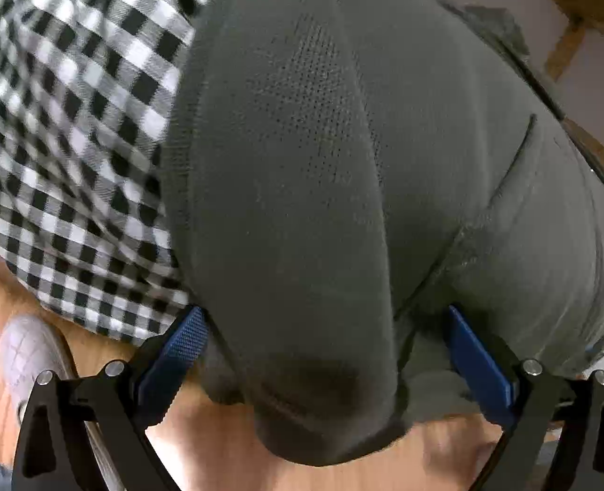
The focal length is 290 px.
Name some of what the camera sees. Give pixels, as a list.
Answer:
- grey hoodie (329, 178)
- checked sheet (70, 113)

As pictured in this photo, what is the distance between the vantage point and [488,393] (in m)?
0.063

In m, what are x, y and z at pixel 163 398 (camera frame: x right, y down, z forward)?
(-0.044, 0.048, 0.074)

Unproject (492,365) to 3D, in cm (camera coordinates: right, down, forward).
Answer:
(5.3, 3.5, 6.4)

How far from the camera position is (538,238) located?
0.087 meters

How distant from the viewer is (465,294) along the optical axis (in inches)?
3.65

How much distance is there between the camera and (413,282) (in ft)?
0.303

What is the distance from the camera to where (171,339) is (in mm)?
86

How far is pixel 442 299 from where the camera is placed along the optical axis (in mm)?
94

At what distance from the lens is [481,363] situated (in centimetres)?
7.0

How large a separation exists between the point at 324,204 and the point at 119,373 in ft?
0.250

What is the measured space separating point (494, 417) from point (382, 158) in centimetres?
8.3

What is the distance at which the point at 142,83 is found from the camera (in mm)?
71

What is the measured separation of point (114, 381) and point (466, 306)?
4.69 inches
